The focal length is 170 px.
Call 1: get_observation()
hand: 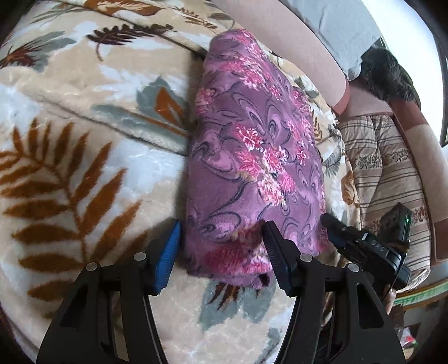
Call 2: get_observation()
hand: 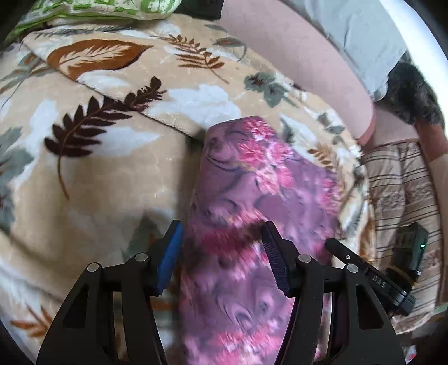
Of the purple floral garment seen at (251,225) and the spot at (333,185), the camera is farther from the spot at (333,185).
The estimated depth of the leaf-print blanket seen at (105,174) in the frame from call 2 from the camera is 13 cm.
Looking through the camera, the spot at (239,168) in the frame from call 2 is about 13 cm away.
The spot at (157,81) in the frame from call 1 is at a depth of 15 cm.
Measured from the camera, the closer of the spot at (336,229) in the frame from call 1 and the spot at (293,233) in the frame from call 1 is the spot at (293,233) in the frame from call 1.
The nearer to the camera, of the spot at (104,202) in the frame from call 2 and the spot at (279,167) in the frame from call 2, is the spot at (104,202) in the frame from call 2.
